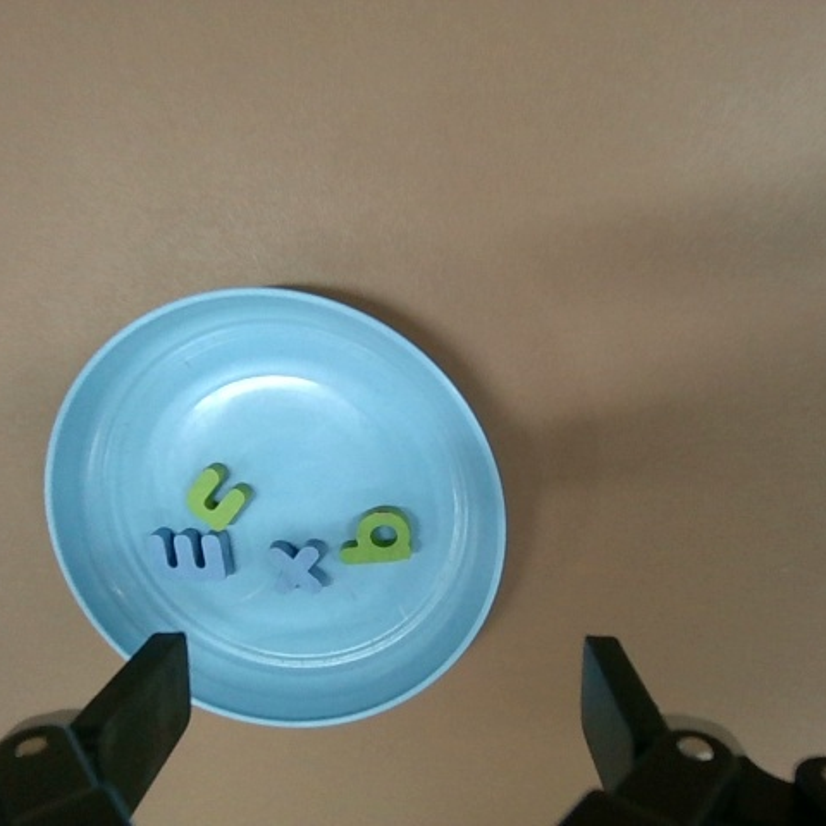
<question>What's the approach-axis offset to the blue plate @ (x=439, y=448) from the fingertips?
[A] 0.12m [B] 0.06m</question>
<answer>A</answer>
<question>In which lateral direction, left or right, does the blue plate @ (x=439, y=448) sit relative to the gripper?
[A] right [B] left</question>
<answer>A</answer>
<question>image from the wrist: is it up or down to get on the blue plate @ (x=439, y=448)
[A] up [B] down</question>
<answer>A</answer>
